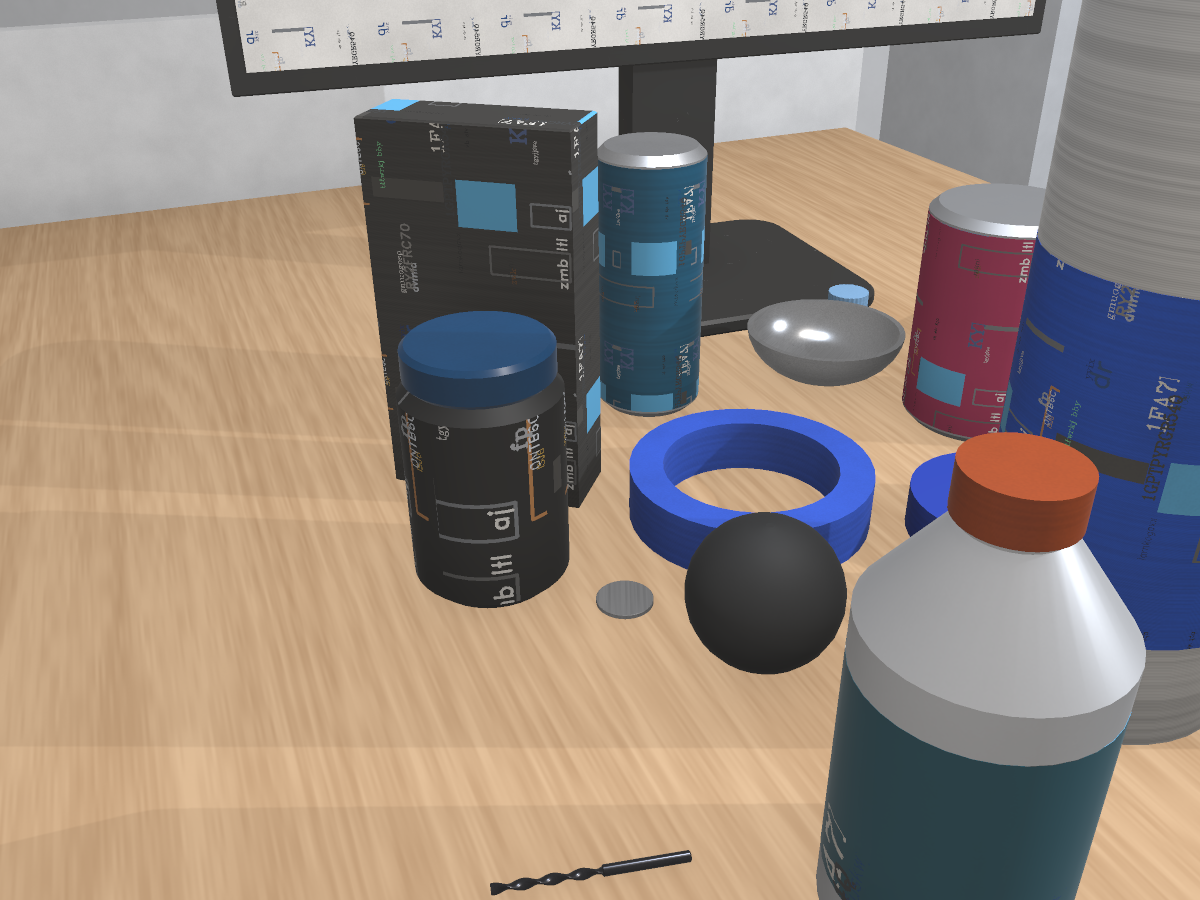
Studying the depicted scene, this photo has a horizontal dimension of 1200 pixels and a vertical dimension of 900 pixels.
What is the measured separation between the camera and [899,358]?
2.051 ft

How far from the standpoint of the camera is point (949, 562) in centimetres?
24.7

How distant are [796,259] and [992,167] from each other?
3.743 ft

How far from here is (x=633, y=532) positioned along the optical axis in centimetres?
47.4

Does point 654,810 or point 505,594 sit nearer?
point 654,810

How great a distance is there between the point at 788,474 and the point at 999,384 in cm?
10.9

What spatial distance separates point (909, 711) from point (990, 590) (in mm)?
33

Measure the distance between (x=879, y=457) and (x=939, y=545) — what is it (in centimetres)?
28.3

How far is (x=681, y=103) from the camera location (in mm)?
675

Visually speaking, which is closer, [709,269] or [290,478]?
[290,478]

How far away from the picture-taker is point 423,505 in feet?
1.342

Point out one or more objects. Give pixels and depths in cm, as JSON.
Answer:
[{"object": "ball", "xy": [765, 593], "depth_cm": 36.2}, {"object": "box", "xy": [488, 238], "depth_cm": 44.0}]

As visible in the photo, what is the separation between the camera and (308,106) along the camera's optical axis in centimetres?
89.3

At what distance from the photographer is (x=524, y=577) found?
0.419 metres

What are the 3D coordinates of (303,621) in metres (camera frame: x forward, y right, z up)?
(0.423, -0.114, -0.066)

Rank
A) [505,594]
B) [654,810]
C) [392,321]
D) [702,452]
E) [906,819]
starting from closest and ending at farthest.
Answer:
1. [906,819]
2. [654,810]
3. [505,594]
4. [392,321]
5. [702,452]

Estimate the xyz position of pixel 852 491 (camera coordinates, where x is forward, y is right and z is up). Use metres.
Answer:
(0.456, 0.105, -0.017)

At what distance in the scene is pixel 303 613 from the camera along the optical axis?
16.84 inches
